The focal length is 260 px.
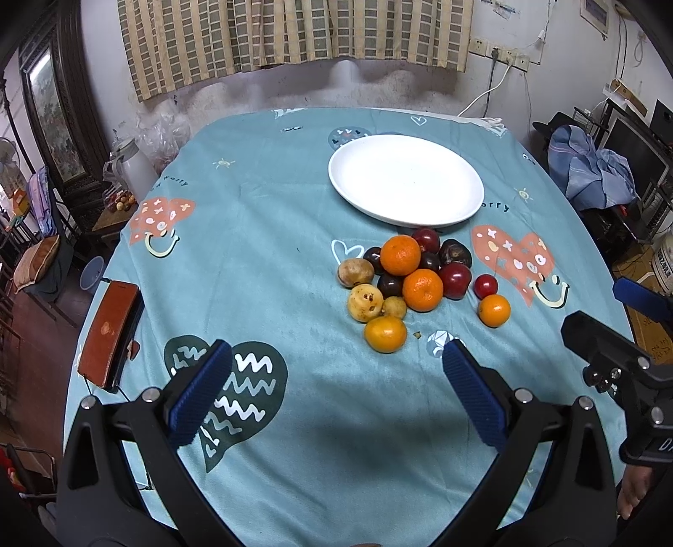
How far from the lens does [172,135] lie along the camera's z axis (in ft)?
3.105

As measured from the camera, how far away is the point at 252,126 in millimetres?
556

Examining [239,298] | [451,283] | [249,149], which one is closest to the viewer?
[451,283]

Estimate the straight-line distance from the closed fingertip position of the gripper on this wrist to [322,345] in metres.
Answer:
0.134

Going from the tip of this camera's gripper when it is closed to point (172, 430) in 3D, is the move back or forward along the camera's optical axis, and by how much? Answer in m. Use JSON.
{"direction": "back", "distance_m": 0.076}

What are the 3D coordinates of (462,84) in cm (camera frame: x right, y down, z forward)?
(57.3, -82.5, 84.8)

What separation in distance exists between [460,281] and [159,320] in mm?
353

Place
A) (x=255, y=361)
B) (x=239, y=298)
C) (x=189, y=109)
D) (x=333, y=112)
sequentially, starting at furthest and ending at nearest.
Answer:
(x=189, y=109), (x=333, y=112), (x=239, y=298), (x=255, y=361)

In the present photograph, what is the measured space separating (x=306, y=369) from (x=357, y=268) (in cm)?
11.7

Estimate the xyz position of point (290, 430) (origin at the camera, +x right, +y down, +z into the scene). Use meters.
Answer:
(-0.042, 0.151, 0.203)

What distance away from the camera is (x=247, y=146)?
0.493m

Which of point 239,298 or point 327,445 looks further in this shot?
point 239,298

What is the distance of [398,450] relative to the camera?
188mm

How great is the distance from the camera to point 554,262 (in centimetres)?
29.5

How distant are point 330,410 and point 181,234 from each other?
32.3 centimetres

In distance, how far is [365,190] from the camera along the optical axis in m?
0.389

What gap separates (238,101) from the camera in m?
0.942

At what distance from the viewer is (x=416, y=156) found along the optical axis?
442mm

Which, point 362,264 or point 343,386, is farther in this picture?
point 362,264

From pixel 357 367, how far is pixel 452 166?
0.384 metres

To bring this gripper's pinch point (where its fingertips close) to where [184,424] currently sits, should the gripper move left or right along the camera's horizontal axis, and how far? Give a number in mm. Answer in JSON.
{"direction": "left", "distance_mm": 49}

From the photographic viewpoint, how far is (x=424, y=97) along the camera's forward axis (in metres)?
0.940

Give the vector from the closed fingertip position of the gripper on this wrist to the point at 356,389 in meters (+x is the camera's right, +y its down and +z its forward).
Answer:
(0.020, 0.082, 0.097)

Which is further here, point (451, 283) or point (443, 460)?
point (451, 283)

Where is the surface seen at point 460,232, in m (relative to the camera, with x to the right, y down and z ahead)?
(0.181, -0.050, 0.343)

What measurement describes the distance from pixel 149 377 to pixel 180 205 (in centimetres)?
29.0

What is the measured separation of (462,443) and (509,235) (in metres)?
0.306
